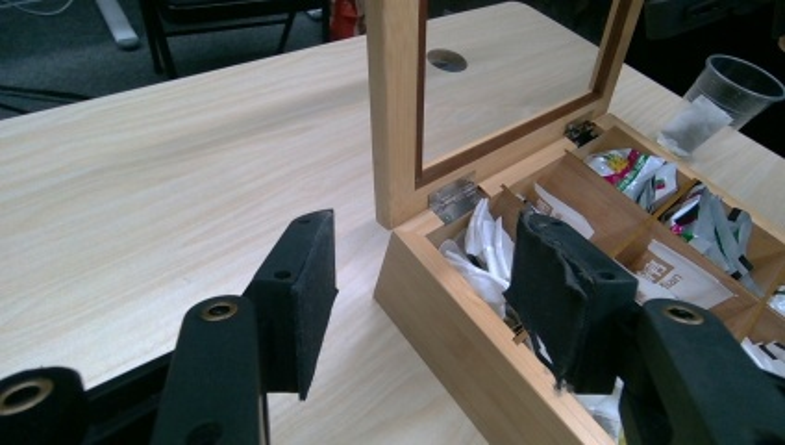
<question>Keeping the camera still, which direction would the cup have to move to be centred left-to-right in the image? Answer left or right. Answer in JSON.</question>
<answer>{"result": "left"}</answer>
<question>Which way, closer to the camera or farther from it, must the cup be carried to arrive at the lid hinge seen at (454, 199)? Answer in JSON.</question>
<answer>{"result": "closer"}</answer>
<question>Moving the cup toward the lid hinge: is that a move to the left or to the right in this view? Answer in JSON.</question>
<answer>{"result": "left"}</answer>
